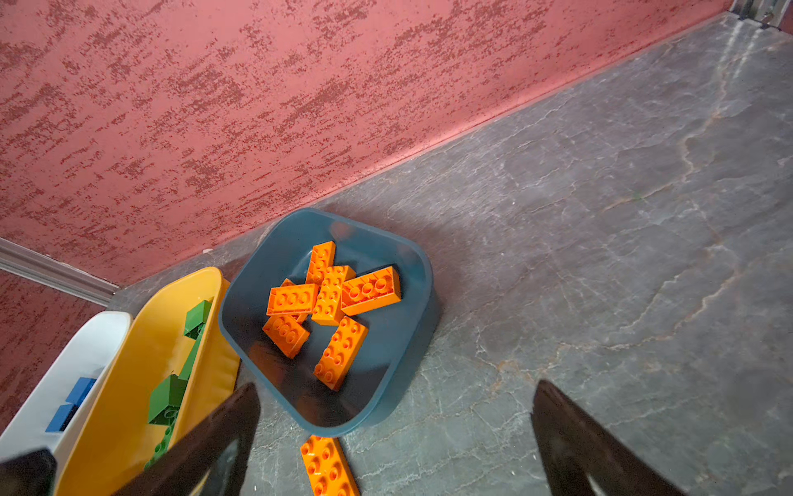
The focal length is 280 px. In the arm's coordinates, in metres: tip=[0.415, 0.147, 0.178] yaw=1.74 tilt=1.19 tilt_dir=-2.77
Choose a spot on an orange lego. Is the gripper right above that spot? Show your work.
Orange lego: at (331, 479)
Going straight down, the gripper lands at: (487, 441)
Offset right in the picture ≈ -0.127 m
Offset up in the picture ≈ -0.021 m
Picture right, in the arm's axes = (cos(yaw), sin(yaw)) = (cos(1.74), sin(1.74)) = (-0.168, 0.986)
Picture up, in the arm's axes = (-sin(yaw), cos(yaw)) = (-0.986, -0.168)
Move = offset right × picture right + offset up × picture up = -0.127 × (-0.168, 0.986) + (-0.021) × (-0.986, -0.168) = (0.042, -0.122) m
New position = tip + move = (0.415, 0.147) + (0.042, -0.122) = (0.457, 0.025) m
Length of the move = √(0.042² + (-0.122)²) = 0.129 m
Lined up (within 0.02 m)? 0.129 ≥ 0.02, so no
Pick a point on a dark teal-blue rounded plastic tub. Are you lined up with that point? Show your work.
Dark teal-blue rounded plastic tub: at (378, 250)
Going straight down, the gripper lands at: (487, 441)
Offset right in the picture ≈ -0.076 m
Offset up in the picture ≈ 0.167 m
Picture right, in the arm's axes = (cos(yaw), sin(yaw)) = (cos(1.74), sin(1.74)) = (-0.168, 0.986)
Picture up, in the arm's axes = (-sin(yaw), cos(yaw)) = (-0.986, -0.168)
Move = offset right × picture right + offset up × picture up = -0.076 × (-0.168, 0.986) + 0.167 × (-0.986, -0.168) = (-0.152, -0.103) m
New position = tip + move = (0.415, 0.147) + (-0.152, -0.103) = (0.263, 0.044) m
Length of the move = √((-0.152)² + (-0.103)²) = 0.184 m
Lined up (within 0.02 m)? 0.184 ≥ 0.02, so no
